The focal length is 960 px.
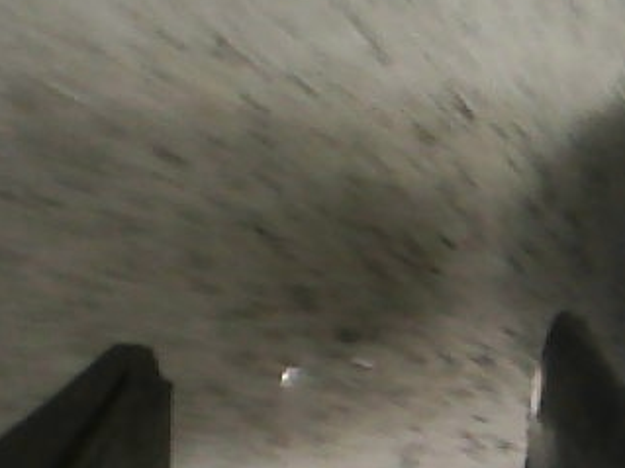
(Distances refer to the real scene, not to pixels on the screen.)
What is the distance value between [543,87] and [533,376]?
55mm

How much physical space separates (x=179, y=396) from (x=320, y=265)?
0.106ft

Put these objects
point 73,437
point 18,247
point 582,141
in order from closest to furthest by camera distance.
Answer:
point 73,437 → point 18,247 → point 582,141

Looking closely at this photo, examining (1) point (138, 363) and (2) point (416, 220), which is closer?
(1) point (138, 363)

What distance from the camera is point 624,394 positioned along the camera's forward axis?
0.101 m

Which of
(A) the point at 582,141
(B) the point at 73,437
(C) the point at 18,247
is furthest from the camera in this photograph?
(A) the point at 582,141

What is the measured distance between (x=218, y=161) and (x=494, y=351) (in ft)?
0.206

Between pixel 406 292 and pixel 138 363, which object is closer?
pixel 138 363

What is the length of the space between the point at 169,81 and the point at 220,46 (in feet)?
0.034

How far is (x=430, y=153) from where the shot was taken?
0.172m

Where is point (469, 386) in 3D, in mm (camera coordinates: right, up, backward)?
(29, -28, -178)

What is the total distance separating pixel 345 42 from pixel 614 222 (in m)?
0.063

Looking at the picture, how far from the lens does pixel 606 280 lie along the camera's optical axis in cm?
18.4

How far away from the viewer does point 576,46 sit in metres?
0.177

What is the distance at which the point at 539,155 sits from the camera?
177 mm

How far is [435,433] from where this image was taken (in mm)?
178

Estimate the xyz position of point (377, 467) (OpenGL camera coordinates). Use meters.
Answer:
(0.012, -0.042, -0.175)

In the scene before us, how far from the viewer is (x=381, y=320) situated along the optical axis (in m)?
0.172

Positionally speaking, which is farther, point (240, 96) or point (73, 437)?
point (240, 96)

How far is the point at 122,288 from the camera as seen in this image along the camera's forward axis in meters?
0.160

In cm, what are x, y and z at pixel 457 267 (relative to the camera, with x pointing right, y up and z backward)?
(2.7, -0.6, -17.5)

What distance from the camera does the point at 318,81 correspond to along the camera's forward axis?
16.5cm

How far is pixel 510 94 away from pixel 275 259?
53mm
